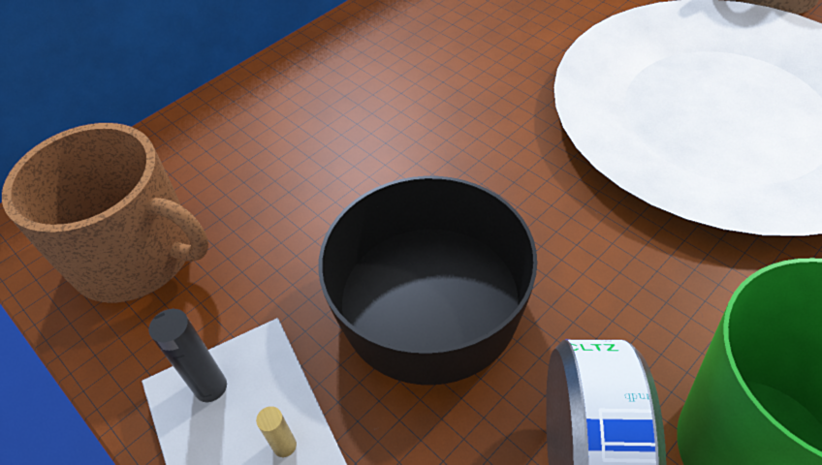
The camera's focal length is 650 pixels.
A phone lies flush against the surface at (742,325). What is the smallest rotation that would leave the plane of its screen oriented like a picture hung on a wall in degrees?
4°
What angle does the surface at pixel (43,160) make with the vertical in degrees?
0°
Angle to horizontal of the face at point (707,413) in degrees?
86°
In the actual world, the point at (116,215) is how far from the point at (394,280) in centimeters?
15.9 cm
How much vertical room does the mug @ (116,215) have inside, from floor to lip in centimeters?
7.1 cm
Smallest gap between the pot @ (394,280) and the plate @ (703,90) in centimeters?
8.6 cm
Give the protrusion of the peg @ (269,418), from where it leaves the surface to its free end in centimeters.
3.4 cm
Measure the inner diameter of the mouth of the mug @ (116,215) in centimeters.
7.5 cm
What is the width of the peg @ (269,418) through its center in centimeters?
1.2 cm
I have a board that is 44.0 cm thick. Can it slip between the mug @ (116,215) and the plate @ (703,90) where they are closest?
no
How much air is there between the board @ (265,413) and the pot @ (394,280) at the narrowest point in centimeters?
2.8 cm
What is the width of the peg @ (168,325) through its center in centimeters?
1.7 cm
